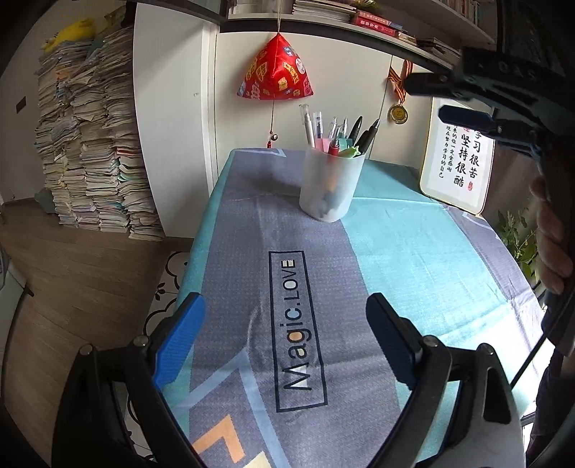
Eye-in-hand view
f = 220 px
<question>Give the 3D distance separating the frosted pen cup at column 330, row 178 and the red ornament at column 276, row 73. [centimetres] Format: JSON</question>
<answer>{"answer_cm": 31.0}</answer>
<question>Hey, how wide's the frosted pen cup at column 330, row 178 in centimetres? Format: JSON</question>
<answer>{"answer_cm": 6.9}</answer>
